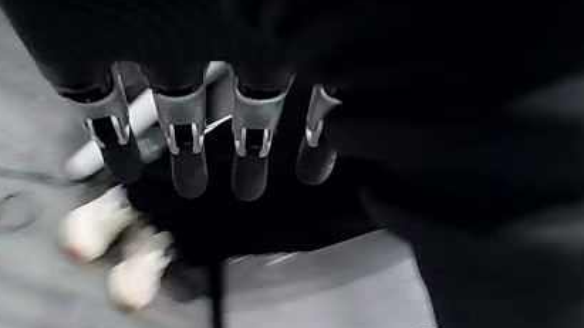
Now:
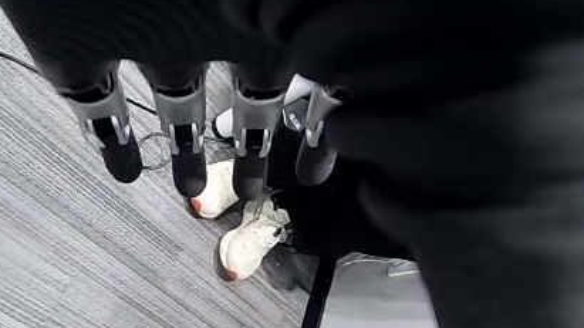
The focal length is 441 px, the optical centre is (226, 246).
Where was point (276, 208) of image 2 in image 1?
[159, 230]
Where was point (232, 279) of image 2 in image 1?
[134, 309]
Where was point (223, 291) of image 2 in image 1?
[129, 323]
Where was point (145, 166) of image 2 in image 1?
[17, 227]
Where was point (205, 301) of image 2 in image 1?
out of view
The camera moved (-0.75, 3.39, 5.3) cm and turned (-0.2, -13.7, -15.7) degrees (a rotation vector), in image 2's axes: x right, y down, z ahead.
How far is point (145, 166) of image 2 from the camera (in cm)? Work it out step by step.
Same point in image 1: (17, 227)
Lens distortion: small
With the camera's turn undone = (17, 227) rotated by (0.2, 13.7, 15.7) degrees = (146, 189)
Disparity in y = 189 - 166 = 23 px
Pixels from centre = 189 - 246 = -57 px
Depth = (focal length × move down - pixels from centre × move ahead) / disparity = (441 × 3.39 - (-57) × 5.3) / 23 = (1494.99 - (-302.1)) / 23 = 1797.09 / 23 = 78.1 cm
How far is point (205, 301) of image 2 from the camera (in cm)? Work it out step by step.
Same point in image 1: out of view, so can't triangulate
Depth ≈ 84.8 cm
